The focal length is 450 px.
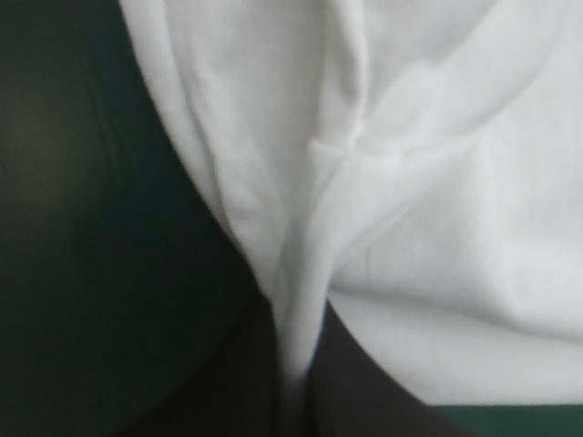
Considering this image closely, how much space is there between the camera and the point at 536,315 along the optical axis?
0.388 feet

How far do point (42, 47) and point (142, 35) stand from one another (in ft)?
0.07

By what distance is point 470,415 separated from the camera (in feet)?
0.45

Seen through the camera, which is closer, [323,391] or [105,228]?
[323,391]

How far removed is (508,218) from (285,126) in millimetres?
62

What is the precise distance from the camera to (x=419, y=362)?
125 millimetres

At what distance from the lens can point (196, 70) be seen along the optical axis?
97 millimetres

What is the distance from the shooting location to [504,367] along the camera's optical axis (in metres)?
0.13

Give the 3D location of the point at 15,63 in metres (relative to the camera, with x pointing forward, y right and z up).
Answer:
(0.096, -0.057, 0.028)

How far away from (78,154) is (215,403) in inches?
2.58

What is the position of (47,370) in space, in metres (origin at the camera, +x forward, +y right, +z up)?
(0.123, -0.065, -0.047)

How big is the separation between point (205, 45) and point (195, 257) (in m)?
0.05

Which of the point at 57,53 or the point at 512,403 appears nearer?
the point at 57,53

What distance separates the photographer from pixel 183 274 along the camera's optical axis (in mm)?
115

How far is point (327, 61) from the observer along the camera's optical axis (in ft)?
0.33

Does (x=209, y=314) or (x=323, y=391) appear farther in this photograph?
(x=209, y=314)

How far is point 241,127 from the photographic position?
0.334 ft

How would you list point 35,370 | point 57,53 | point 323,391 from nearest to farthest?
point 323,391 < point 57,53 < point 35,370

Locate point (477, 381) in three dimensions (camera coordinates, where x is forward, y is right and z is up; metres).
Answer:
(0.129, 0.054, -0.053)

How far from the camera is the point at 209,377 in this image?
0.07 meters

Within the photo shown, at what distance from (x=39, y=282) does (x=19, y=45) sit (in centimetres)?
5.7

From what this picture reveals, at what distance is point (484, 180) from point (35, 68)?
0.346 ft

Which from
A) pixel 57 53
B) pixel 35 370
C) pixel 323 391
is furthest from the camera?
pixel 35 370
